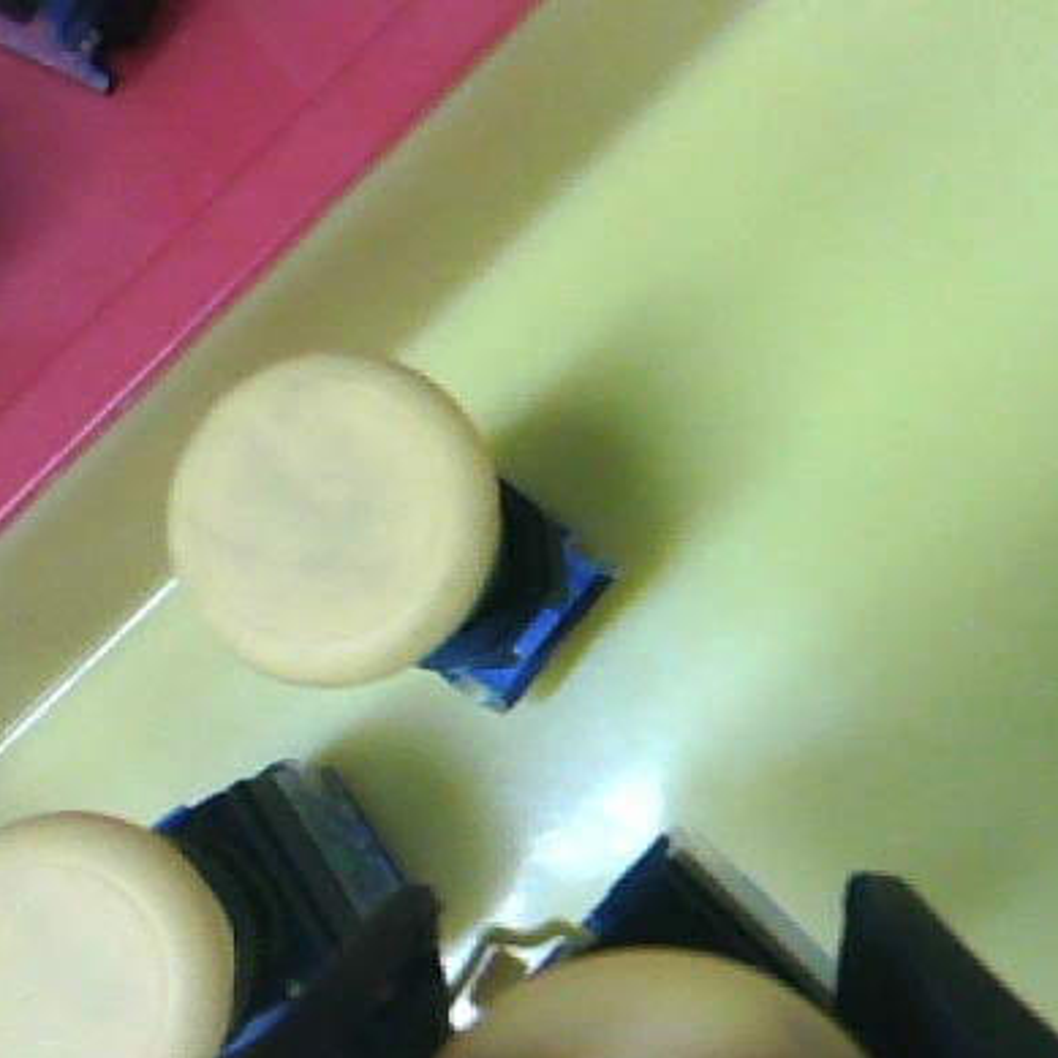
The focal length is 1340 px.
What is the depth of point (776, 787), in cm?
21.5
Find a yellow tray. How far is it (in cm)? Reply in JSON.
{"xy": [1018, 379], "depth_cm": 21.5}
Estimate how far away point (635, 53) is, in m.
0.219
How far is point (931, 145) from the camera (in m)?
0.220
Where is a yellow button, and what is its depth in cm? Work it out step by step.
Pixel: (335, 496)
Endpoints: (169, 520), (499, 520)
Size in pixels = 499 - 169 = 330 px
True size ~ 3.8 cm
Distance = focal length * true size / size in pixels = 1340 * 3.8 / 330 = 15.4 cm
